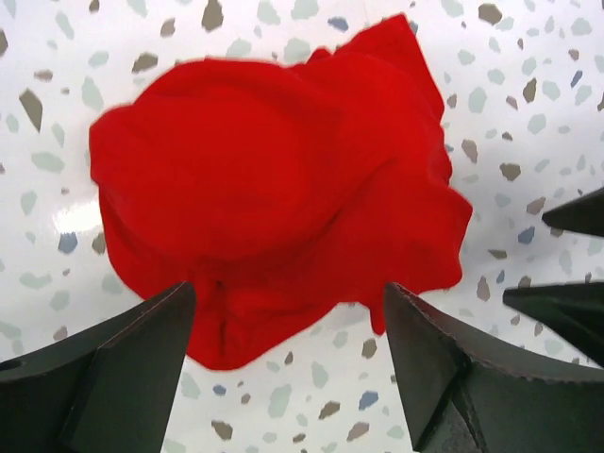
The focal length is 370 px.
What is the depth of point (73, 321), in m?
0.251
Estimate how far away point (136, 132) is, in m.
0.204
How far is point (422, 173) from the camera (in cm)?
20.0
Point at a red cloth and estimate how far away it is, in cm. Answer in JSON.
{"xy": [286, 189], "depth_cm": 19.7}
